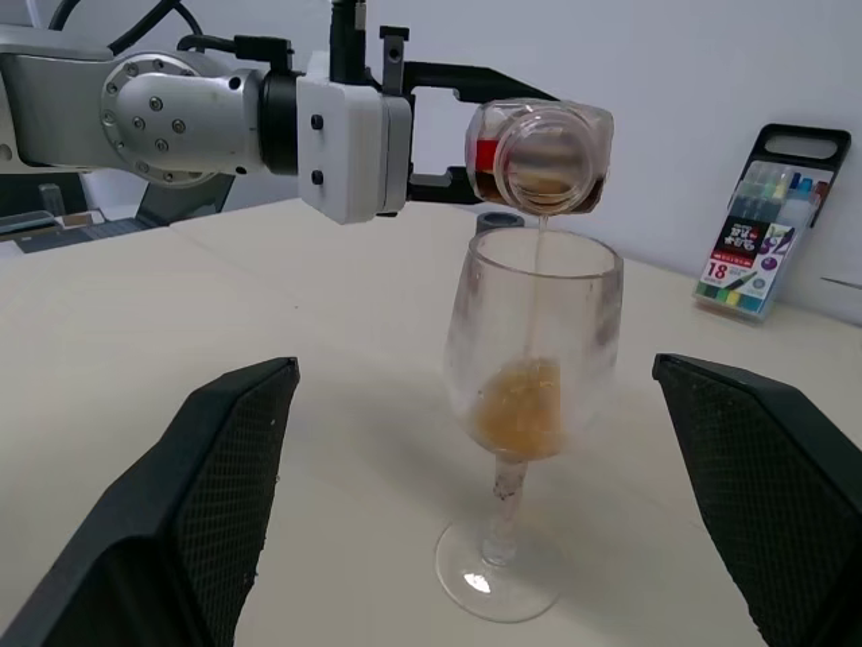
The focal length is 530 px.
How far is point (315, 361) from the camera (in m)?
0.44
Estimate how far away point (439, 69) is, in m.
0.23
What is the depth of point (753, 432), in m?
0.07
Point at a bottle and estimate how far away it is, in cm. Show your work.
Location: (540, 181)
Endpoints: (466, 157), (609, 157)
Apparent size = 609 - 466 = 143 px
True size: about 5.4 cm
Distance = focal length * true size / apparent size = 530 * 5.4 / 143 = 20.0 cm
